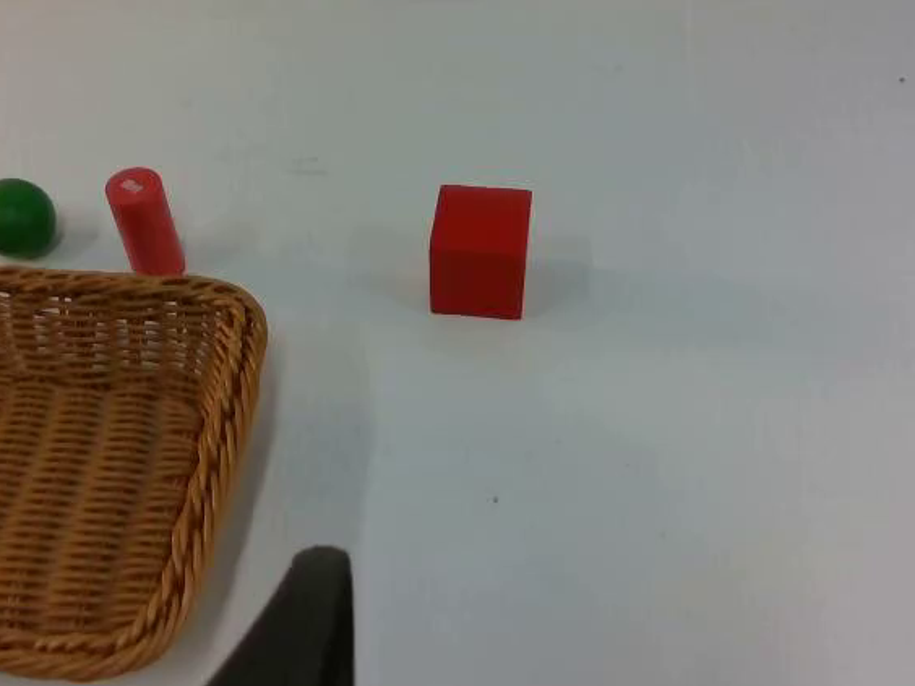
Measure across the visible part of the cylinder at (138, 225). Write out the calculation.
True size: about 2.8 cm
Edge pixels: (118, 231), (171, 216)
Apparent size = sqrt((171 - 118)^2 + (231 - 216)^2) = 55 px
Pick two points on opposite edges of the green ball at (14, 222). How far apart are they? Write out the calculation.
True size: about 4.1 cm
Edge pixels: (14, 179), (14, 255)
Apparent size = 255 - 179 = 76 px
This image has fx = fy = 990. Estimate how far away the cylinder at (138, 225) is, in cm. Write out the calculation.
Depth = focal length * true size / apparent size = 990 * 2.8 / 55 = 50.4 cm
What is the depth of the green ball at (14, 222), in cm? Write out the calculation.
Depth = focal length * true size / apparent size = 990 * 4.1 / 76 = 53.4 cm
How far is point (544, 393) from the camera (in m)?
0.48
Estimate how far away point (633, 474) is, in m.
0.45
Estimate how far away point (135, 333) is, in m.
0.47
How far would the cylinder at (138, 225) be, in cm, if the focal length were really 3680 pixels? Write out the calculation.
Depth = focal length * true size / apparent size = 3680 * 2.8 / 55 = 187.3 cm
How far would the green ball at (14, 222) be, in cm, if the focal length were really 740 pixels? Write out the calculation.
Depth = focal length * true size / apparent size = 740 * 4.1 / 76 = 39.9 cm
